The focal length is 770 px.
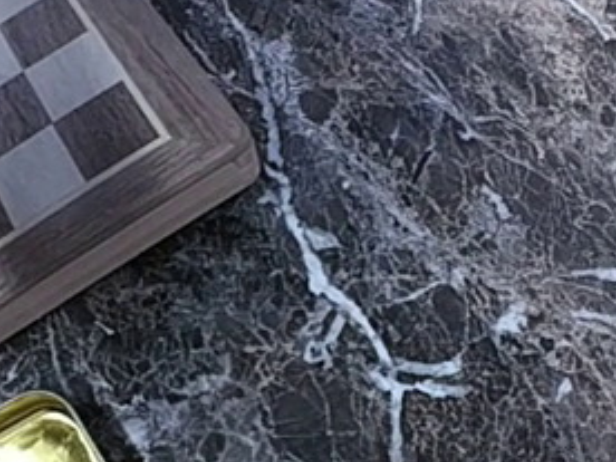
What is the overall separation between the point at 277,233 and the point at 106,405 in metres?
0.088

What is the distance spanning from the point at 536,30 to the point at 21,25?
0.219 m

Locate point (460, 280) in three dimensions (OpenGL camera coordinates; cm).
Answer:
(5.5, -1.7, -27.2)

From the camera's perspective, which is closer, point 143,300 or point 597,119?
point 143,300

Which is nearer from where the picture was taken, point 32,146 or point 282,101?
point 32,146

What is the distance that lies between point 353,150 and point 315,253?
0.150ft

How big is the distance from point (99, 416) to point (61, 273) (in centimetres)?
5.1

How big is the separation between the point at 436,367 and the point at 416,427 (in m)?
0.022

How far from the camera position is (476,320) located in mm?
265

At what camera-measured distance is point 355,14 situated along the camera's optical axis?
326mm

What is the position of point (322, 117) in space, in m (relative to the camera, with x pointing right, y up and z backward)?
(0.006, 0.045, -0.303)

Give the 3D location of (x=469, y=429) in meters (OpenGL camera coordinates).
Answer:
(0.055, -0.067, -0.249)

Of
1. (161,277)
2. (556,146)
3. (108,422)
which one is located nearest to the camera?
(108,422)

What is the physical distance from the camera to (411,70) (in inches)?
12.26

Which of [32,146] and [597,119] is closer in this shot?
[32,146]

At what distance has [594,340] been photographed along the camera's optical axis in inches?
10.28

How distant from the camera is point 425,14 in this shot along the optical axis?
324 millimetres

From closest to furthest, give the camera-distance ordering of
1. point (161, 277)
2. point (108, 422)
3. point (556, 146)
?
point (108, 422), point (161, 277), point (556, 146)

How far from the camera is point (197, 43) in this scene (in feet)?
1.053

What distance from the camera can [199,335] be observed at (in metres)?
0.265

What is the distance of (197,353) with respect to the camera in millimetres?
262

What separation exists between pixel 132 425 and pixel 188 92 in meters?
0.118

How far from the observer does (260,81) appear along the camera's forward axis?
311mm
